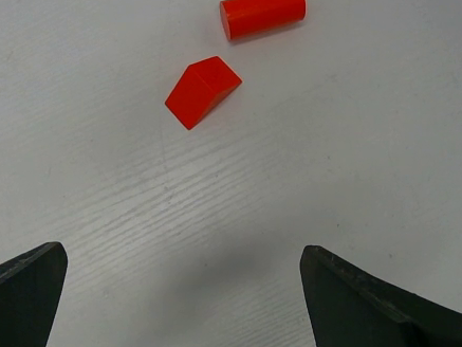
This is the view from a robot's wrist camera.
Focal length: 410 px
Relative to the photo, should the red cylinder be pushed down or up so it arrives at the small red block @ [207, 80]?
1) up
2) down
2) down
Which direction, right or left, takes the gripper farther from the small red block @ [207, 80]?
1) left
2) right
1) left
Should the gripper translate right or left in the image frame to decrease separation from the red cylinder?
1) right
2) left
1) right
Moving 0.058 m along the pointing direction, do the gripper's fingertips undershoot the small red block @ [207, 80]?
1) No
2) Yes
2) Yes
